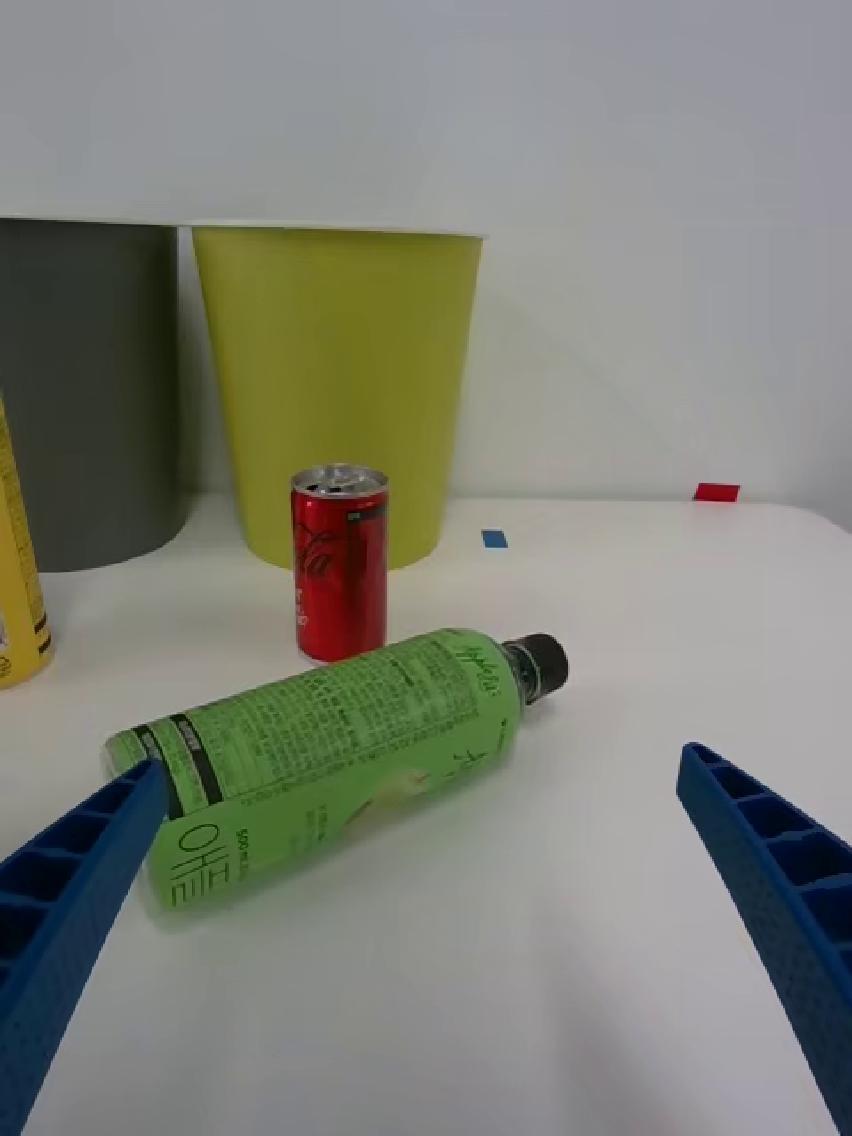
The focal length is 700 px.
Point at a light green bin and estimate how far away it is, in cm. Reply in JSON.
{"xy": [334, 384], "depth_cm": 43.5}
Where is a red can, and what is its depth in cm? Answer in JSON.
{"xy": [338, 561], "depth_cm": 36.4}
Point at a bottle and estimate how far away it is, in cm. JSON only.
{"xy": [338, 748], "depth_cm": 25.4}
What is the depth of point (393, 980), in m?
0.229
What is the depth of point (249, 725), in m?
0.248
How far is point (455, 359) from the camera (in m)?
0.472
